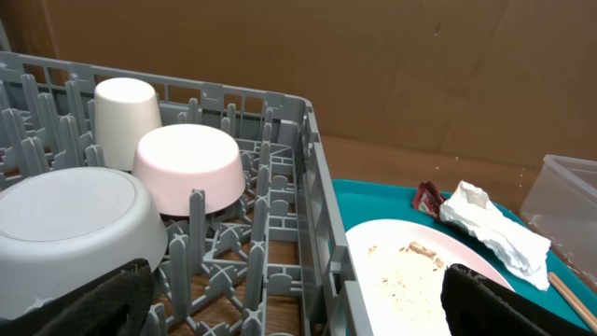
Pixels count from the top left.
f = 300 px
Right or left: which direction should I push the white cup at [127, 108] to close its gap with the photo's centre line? right
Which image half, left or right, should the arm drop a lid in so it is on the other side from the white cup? right
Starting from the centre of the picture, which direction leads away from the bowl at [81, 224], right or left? right
